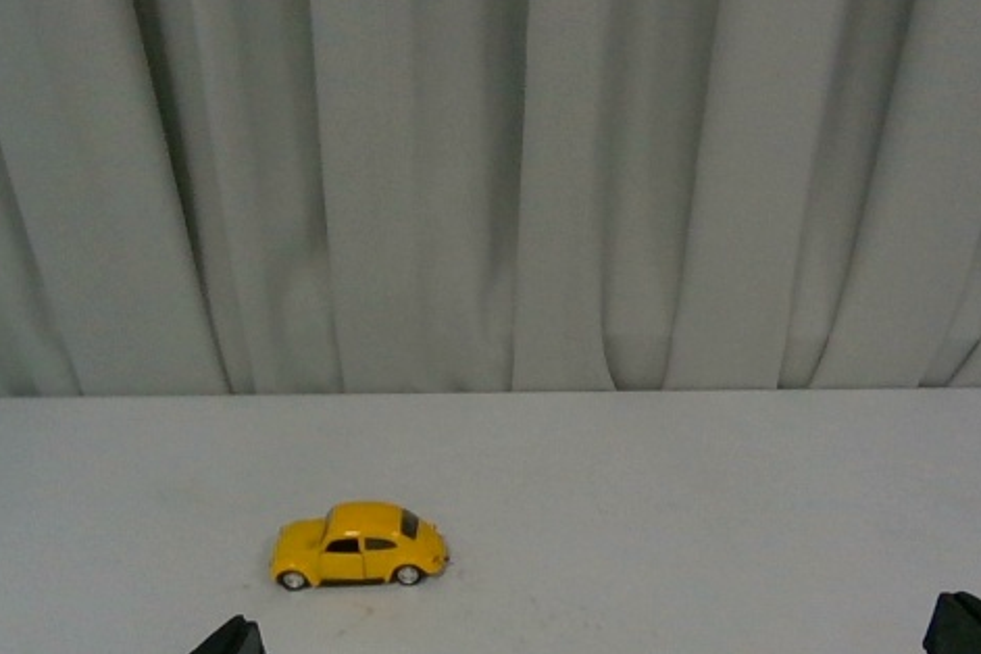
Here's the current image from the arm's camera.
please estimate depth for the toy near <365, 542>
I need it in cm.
44.5 cm
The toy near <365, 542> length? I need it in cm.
9.4 cm
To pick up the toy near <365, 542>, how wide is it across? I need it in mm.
44 mm
